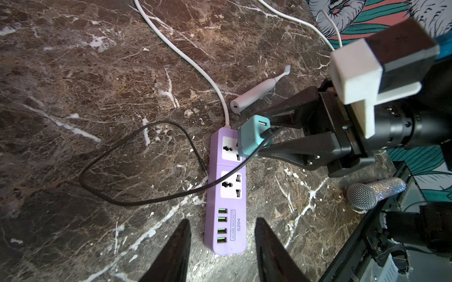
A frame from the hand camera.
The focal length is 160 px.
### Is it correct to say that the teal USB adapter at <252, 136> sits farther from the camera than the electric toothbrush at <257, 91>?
No.

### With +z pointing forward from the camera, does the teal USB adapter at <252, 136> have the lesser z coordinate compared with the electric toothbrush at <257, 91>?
Yes.

